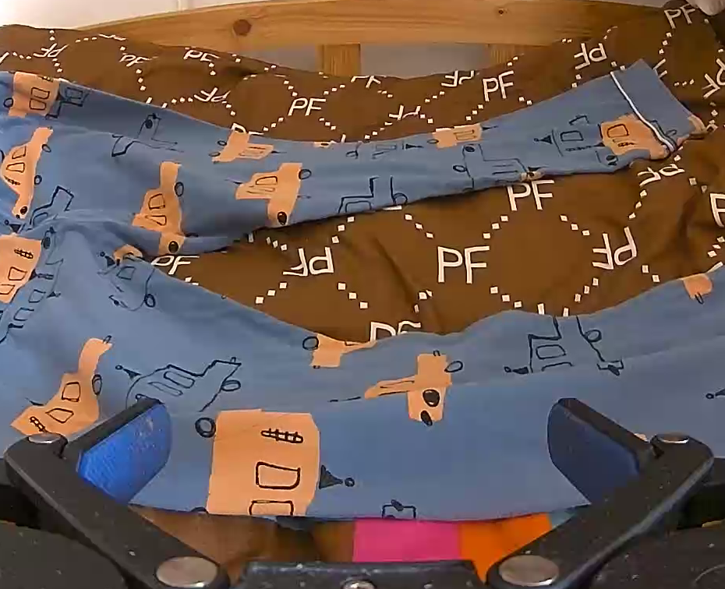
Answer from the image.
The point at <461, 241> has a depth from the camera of 36 centimeters.
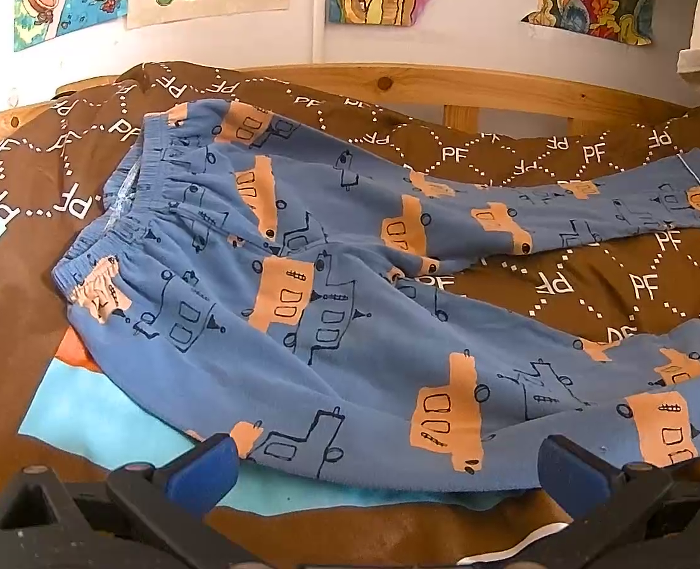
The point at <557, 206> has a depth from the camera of 43 centimeters.
